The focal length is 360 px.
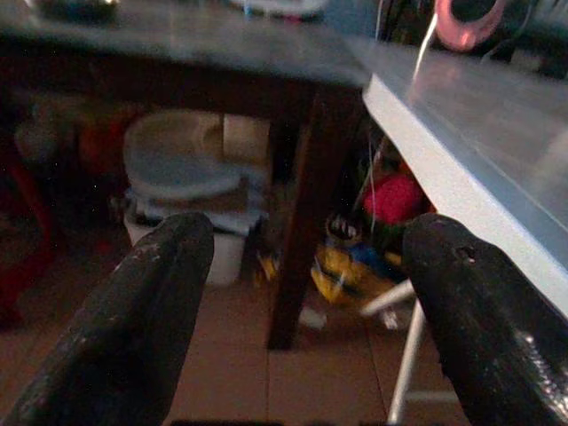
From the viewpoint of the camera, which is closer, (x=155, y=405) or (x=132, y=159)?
(x=155, y=405)

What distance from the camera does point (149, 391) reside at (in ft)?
0.21

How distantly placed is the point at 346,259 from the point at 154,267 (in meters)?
0.88

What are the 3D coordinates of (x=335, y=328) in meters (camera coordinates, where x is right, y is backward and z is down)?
(0.123, -0.929, 0.299)

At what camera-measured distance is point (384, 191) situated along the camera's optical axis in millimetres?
1062

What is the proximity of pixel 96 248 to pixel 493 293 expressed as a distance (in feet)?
3.60

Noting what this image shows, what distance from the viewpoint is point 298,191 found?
59.9 centimetres

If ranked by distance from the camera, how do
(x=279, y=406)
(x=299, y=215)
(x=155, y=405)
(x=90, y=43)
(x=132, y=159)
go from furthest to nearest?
(x=132, y=159) > (x=279, y=406) > (x=299, y=215) > (x=90, y=43) > (x=155, y=405)

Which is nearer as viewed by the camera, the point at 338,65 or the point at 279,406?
the point at 338,65

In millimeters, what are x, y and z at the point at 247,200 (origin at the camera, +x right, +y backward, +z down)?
(-109, -971, -33)

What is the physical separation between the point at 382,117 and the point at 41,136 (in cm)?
94.0

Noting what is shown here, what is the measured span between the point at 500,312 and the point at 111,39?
0.53 m

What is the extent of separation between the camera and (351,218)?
3.371ft

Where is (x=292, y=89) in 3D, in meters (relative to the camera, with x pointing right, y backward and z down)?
(0.006, -0.504, -0.172)

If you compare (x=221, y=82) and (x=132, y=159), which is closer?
(x=221, y=82)

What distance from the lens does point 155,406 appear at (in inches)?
2.62

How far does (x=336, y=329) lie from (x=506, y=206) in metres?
0.78

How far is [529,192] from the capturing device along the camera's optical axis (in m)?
0.24

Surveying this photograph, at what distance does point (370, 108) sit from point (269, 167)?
62.5cm

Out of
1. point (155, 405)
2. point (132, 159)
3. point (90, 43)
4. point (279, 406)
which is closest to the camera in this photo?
point (155, 405)

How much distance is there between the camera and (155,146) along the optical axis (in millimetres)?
1008

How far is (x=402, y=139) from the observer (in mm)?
339

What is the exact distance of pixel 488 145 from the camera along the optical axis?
0.972ft
